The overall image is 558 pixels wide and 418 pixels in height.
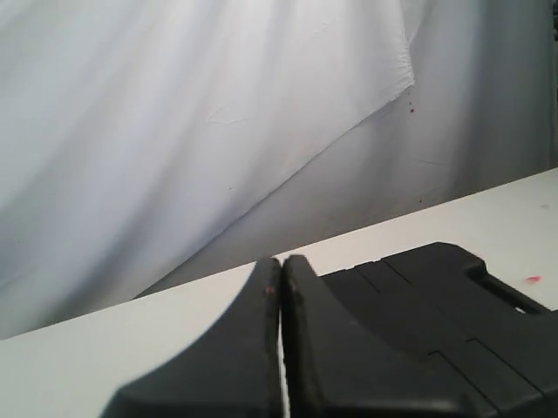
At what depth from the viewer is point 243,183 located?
39.13 inches

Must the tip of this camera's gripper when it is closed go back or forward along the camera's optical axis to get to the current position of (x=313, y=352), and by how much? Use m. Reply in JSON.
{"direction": "back", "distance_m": 0.050}

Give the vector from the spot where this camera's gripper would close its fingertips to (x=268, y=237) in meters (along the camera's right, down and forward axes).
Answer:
(-0.025, 0.086, 0.940)

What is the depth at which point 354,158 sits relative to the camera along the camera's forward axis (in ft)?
3.528

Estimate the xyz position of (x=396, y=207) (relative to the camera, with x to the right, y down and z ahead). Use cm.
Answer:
(31.8, 4.8, 115.1)

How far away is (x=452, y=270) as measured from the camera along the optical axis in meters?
0.498

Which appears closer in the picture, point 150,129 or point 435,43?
point 150,129

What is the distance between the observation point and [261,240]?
105.6 centimetres

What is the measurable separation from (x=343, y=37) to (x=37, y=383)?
0.870m

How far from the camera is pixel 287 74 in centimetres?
97.5

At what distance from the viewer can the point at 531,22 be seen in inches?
43.47

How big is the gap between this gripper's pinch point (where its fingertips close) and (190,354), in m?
0.054

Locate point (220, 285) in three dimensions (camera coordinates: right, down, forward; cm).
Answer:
(-9.3, 15.4, 69.2)

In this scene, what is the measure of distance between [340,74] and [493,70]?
420 mm

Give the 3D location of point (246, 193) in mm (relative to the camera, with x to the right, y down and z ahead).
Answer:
(-73, 9, 1003)

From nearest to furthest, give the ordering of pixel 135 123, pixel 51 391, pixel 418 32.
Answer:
pixel 51 391, pixel 135 123, pixel 418 32

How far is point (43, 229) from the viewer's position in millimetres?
871

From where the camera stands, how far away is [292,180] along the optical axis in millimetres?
1043

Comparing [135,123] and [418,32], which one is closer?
[135,123]

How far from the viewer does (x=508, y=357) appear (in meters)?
0.357

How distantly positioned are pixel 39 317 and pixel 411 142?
3.111 ft

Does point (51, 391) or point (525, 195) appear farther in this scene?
point (525, 195)

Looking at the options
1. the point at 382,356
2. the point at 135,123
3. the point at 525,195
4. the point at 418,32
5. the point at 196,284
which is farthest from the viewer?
the point at 418,32

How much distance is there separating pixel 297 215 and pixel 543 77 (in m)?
0.761

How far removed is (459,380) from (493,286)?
0.180m

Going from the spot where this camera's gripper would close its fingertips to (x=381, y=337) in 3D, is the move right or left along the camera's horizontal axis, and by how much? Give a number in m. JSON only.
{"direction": "right", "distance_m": 0.097}

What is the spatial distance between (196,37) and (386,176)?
1.886 feet
